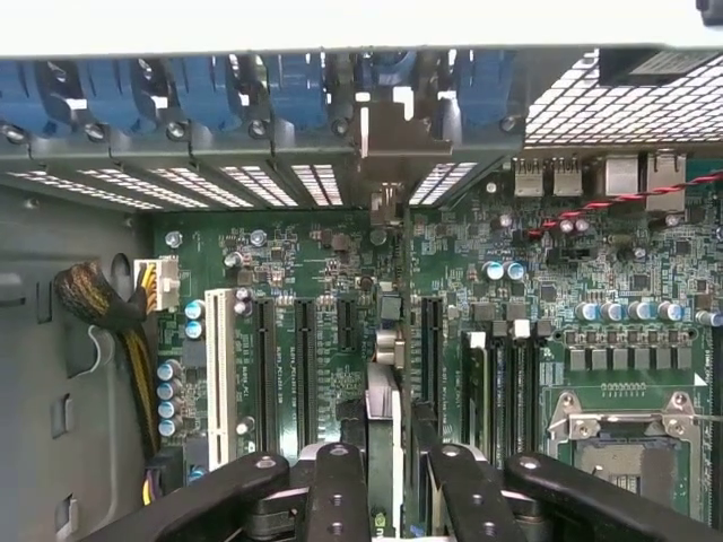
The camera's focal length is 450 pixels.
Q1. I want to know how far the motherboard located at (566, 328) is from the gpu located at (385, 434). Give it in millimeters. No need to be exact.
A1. approx. 130 millimeters

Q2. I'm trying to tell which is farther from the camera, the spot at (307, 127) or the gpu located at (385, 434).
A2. the gpu located at (385, 434)

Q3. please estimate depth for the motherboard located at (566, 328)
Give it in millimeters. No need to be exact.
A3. approx. 218 millimeters

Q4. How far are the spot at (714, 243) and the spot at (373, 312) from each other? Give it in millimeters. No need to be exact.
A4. approx. 172 millimeters

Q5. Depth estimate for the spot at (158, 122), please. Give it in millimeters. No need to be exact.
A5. approx. 107 millimeters

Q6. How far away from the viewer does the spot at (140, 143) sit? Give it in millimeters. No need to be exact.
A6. approx. 109 millimeters

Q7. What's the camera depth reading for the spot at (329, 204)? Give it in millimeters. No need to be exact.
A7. approx. 204 millimeters

